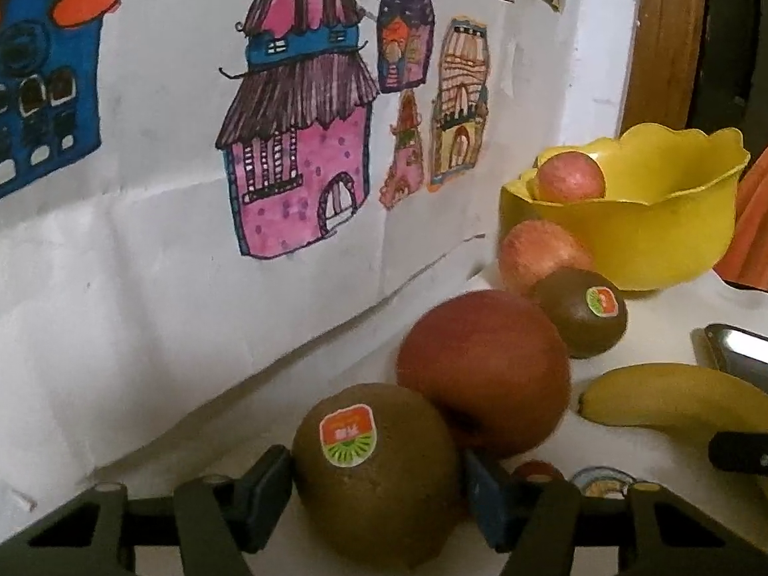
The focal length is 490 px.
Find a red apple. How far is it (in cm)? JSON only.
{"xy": [484, 355], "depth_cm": 17.9}
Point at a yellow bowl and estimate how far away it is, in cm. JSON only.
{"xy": [662, 226], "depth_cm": 29.8}
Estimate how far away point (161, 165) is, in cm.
12.4
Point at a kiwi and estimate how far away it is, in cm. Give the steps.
Position in the image: (377, 460)
Edge pixels: (295, 485), (461, 468)
Apparent size = sqrt((461 - 295)**2 + (485 - 468)**2) = 167 px
Real size ~ 4.9 cm
Depth = focal length * real size / apparent size = 490 * 4.9 / 167 = 14.4 cm
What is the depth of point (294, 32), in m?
0.14
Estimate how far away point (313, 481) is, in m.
0.14
